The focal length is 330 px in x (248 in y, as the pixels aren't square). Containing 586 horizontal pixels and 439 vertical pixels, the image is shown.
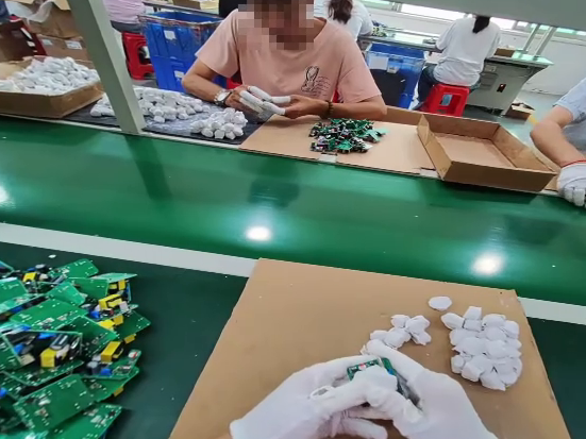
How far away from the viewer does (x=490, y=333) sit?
33.3 cm

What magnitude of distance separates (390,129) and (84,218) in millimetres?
1082

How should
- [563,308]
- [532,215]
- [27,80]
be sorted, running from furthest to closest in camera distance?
[27,80]
[532,215]
[563,308]

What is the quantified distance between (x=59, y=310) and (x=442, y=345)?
16.10 inches

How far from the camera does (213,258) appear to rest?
48.6 cm

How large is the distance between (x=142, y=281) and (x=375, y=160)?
576 mm

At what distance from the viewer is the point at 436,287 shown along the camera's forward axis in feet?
1.423

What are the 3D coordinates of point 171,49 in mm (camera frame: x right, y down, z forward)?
(-949, -1844, 2978)

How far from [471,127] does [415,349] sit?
932 millimetres

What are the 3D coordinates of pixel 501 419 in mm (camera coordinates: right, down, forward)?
(213, 272, 298)

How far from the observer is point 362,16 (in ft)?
8.557

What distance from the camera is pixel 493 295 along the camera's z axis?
42.8cm

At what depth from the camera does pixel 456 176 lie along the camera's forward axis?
0.687 metres

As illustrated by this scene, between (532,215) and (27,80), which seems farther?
(27,80)

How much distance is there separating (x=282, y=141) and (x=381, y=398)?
2.437 ft

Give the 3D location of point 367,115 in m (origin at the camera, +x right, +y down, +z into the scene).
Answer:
(0.236, -0.424, 1.010)

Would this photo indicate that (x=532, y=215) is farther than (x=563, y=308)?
Yes

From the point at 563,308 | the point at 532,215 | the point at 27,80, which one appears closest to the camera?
the point at 563,308

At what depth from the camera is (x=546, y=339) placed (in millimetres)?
370

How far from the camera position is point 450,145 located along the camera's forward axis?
3.256ft

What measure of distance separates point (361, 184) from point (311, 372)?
595 mm

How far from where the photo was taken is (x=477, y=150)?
3.113 ft
